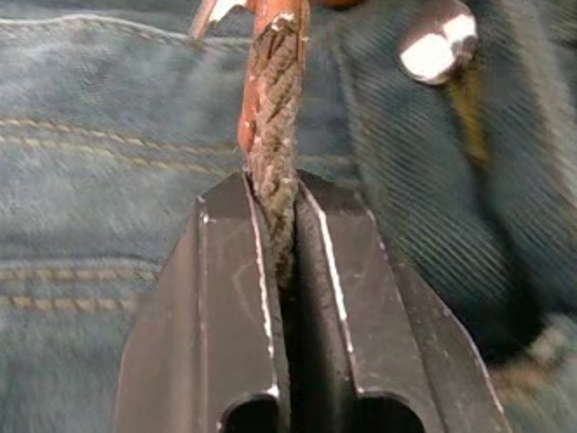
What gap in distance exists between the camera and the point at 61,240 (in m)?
0.137

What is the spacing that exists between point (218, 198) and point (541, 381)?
0.192 feet

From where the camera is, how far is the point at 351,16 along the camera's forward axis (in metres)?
0.151

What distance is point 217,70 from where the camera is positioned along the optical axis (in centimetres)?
15.2

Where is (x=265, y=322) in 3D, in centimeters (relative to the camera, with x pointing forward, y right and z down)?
(6.7, -0.2, 1.0)

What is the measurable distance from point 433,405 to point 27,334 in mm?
92

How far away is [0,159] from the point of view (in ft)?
0.479

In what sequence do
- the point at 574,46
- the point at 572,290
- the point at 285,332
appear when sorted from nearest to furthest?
the point at 285,332 → the point at 572,290 → the point at 574,46

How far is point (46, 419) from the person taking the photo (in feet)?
0.409

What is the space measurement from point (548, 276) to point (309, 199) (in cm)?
5.5

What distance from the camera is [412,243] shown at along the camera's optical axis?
125 millimetres

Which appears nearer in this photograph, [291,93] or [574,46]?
[291,93]

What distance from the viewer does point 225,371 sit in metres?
0.062

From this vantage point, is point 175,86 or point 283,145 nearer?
point 283,145

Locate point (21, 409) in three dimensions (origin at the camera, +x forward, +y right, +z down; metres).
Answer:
(0.125, -0.049, 0.035)

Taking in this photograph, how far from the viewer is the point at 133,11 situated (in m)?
0.164

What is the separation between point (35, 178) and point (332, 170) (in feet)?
0.206

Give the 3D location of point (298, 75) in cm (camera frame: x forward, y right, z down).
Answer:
(8.5, 0.1, -1.8)

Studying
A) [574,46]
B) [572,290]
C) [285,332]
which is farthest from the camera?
[574,46]

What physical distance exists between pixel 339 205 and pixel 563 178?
6.0 centimetres

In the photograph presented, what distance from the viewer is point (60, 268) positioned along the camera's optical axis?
135mm

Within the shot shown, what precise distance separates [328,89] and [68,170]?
58mm

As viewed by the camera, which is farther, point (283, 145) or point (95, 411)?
point (95, 411)
